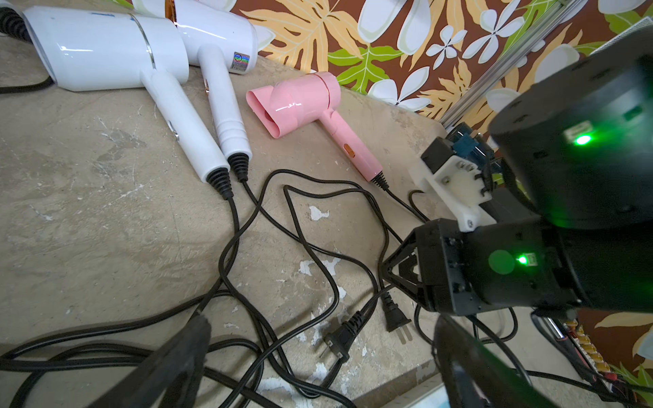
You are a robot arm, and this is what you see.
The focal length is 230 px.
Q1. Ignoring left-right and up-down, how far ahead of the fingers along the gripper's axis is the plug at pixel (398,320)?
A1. about 11.4 centimeters

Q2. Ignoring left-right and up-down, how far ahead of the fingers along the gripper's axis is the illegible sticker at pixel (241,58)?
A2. about 33.3 centimeters

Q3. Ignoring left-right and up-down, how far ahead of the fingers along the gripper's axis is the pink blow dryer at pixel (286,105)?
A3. about 27.5 centimeters

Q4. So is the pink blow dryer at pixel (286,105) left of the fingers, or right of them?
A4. left

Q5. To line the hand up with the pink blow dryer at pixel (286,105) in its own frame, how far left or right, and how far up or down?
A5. left 5.1 centimeters / up 5.5 centimeters

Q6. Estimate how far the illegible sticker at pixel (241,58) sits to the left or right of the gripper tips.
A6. left 12.4 centimeters

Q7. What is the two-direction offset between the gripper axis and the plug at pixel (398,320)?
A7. right 8.5 centimeters / down 14.7 centimeters

